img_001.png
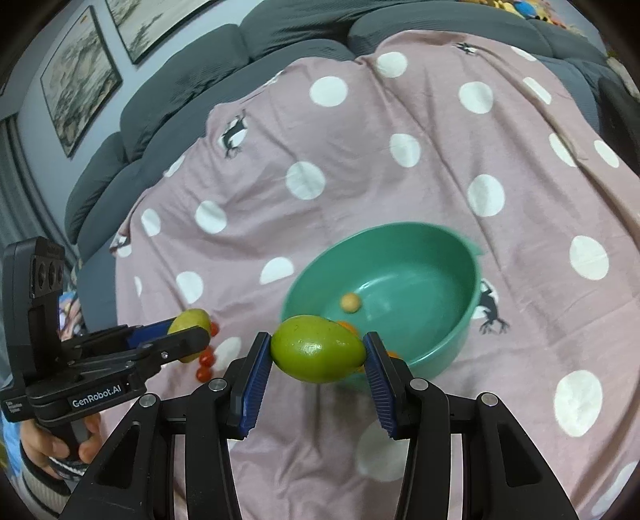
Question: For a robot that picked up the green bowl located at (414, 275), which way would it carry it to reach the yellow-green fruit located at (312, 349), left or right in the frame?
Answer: left

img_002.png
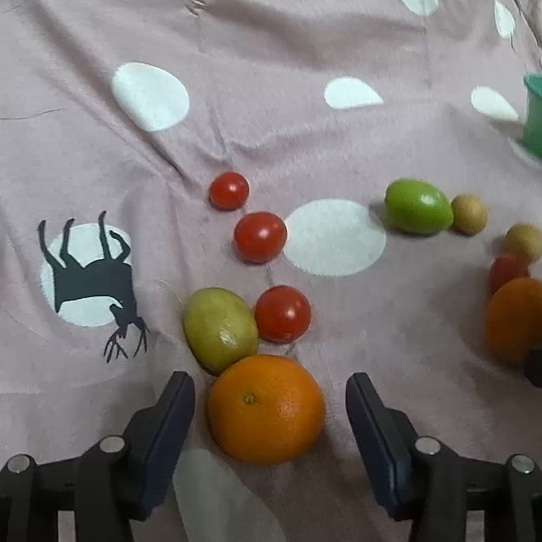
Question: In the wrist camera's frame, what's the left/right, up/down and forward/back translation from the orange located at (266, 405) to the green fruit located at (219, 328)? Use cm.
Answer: 2.1 left, 2.4 up, 3.2 forward

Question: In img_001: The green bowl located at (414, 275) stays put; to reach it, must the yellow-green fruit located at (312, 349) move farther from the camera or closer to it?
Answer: farther

